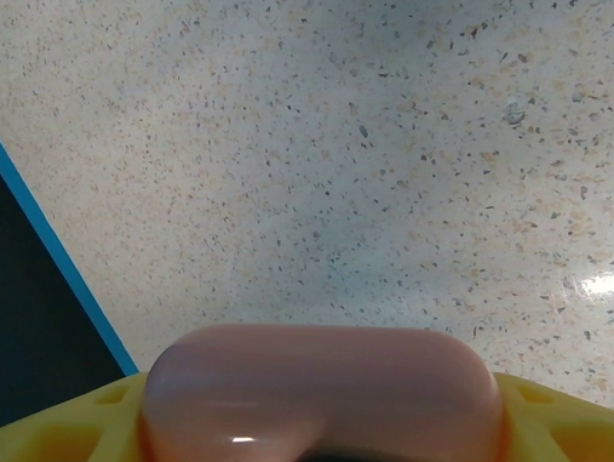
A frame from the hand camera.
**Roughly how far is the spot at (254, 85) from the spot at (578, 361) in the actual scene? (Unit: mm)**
192

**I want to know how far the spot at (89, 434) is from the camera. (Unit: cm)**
7.0

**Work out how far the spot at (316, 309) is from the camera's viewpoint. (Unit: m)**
0.284

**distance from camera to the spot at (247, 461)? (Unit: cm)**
6.8

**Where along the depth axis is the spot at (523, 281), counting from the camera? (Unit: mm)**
194

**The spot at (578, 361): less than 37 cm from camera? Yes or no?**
Yes

